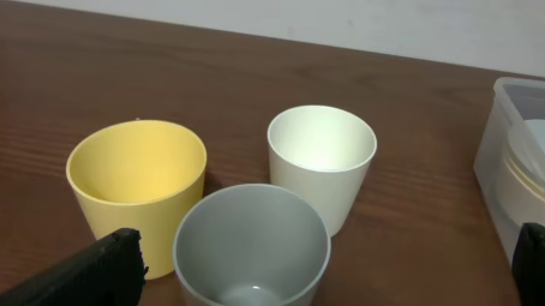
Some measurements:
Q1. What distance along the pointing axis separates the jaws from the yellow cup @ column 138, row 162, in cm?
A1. 15.4

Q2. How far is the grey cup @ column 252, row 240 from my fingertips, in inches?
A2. 6.2

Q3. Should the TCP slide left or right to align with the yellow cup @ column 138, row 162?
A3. left

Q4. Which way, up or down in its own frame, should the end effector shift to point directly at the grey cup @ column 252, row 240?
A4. down

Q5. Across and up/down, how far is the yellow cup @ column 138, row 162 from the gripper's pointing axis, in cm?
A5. left by 12.7; down by 8.0

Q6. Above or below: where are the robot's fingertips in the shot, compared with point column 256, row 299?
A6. above

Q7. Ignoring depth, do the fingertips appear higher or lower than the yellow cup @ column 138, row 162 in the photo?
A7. lower

